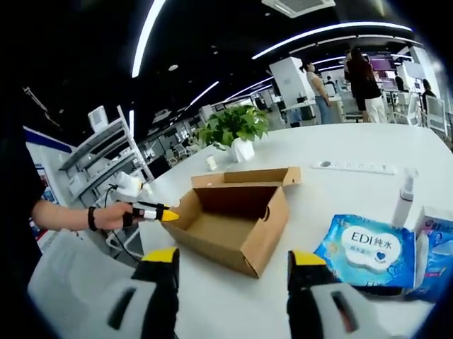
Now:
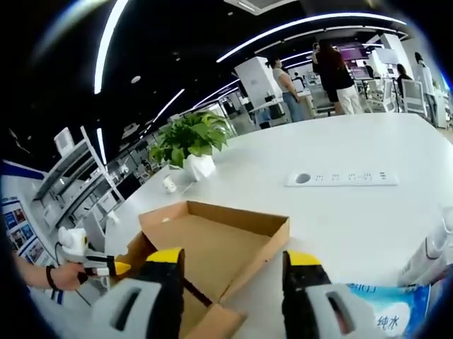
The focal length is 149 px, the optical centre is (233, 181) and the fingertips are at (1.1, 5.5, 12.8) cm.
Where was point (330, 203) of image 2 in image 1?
[343, 180]
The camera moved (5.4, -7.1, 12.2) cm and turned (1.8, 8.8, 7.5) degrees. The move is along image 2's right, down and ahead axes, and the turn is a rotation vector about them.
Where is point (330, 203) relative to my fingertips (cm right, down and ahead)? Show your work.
Same point in image 1: (343, 180)
Lens distortion: too large to triangulate
Depth: about 24.7 cm
Right of the camera: about 19.3 cm
Down from the camera: about 4.2 cm
From the fingertips = (right, down, depth) - fingertips = (19.3, 4.2, 24.7) - (1.1, 5.5, 12.8) = (18.2, -1.3, 11.9) cm
Would the fingertips close on that exact spot? no
